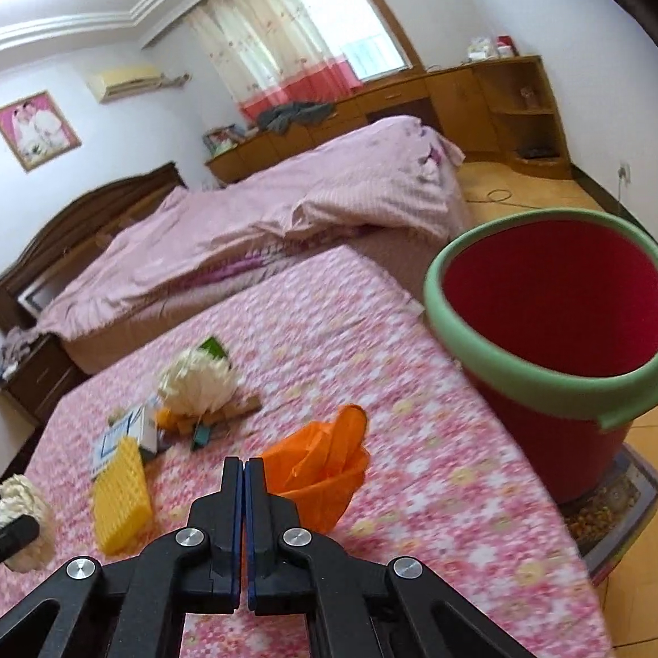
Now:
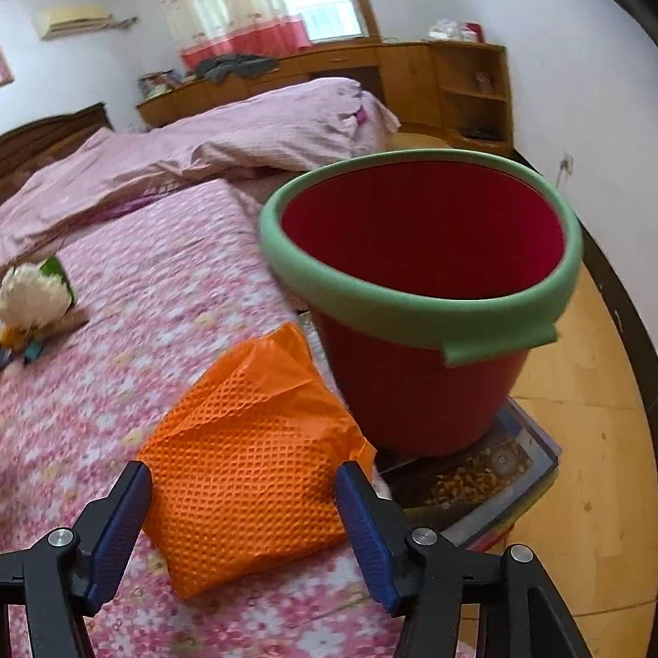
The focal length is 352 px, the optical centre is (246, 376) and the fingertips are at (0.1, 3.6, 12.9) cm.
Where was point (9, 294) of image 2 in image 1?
[182, 381]
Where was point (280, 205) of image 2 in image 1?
[439, 284]
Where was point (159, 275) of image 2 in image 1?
[333, 358]
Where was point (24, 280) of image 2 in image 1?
[197, 368]
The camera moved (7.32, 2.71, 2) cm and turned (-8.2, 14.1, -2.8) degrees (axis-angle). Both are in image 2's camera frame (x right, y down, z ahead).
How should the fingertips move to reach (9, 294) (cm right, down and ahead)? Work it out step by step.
In image 1: (182, 381)
Lens distortion: too large to triangulate
Depth: about 22.4 cm
Right of the camera: about -18.5 cm
Down from the camera: about -6.4 cm
Offset = (right, down, depth) - fingertips = (-18.5, -6.4, 22.4) - (0.1, 3.6, 12.9) = (-18.6, -10.0, 9.5) cm
Is that point where the fingertips would close? no
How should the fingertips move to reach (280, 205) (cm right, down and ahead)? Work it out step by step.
In image 1: (439, 284)
Lens distortion: too large to triangulate
Depth: about 25.1 cm
Right of the camera: about 2.7 cm
Down from the camera: about -13.3 cm
Offset = (right, down, depth) - fingertips = (2.7, -13.3, 25.1) - (0.1, 3.6, 12.9) = (2.6, -16.9, 12.2) cm
Is that point where the fingertips would close? no
